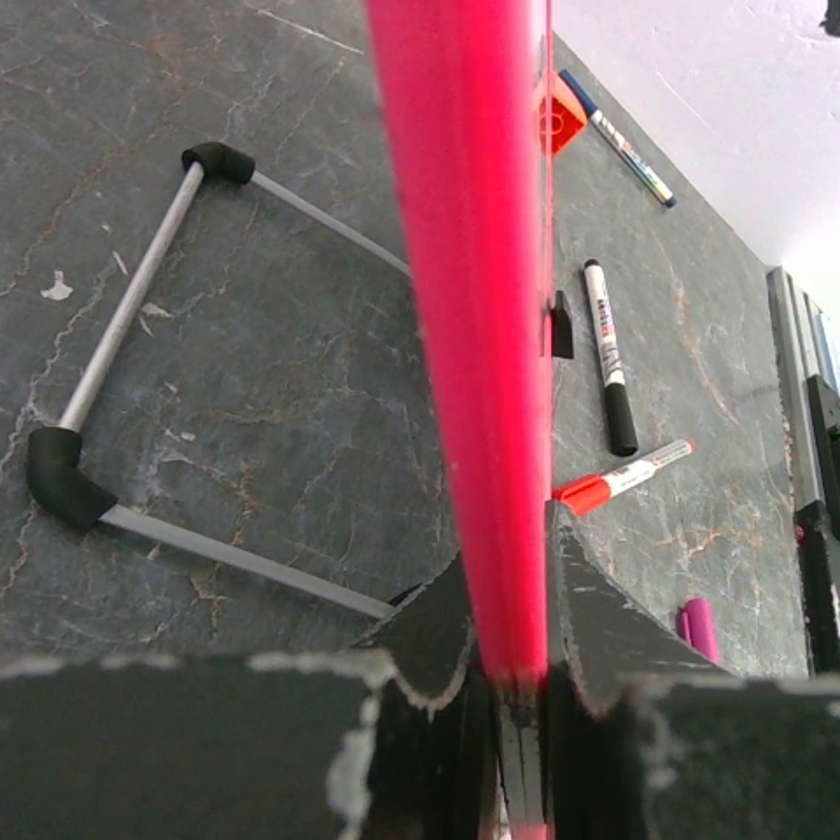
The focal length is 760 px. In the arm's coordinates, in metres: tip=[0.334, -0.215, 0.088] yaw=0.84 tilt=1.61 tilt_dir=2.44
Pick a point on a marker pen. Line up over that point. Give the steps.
Marker pen: pixel (590, 490)
Going straight down, the gripper lands at: (316, 667)
Gap right in the picture: about 0.104 m
Gap up in the picture: about 0.108 m
Picture right, in the arm's axes = (cos(yaw), sin(yaw)) = (cos(0.84), sin(0.84)) = (0.667, 0.745)
Picture up, in the arm's axes = (-sin(yaw), cos(yaw)) = (-0.745, 0.667)
Move = gap right * picture right + gap up * picture up = 0.104 * (0.667, 0.745) + 0.108 * (-0.745, 0.667) = (-0.011, 0.150) m
New position = tip + move = (0.334, -0.215) + (-0.011, 0.150) = (0.323, -0.065) m
Length of the move = sqrt((-0.011)^2 + 0.150^2) = 0.150 m
Lined up to begin with (within 0.02 m)? 0.150 >= 0.02, so no
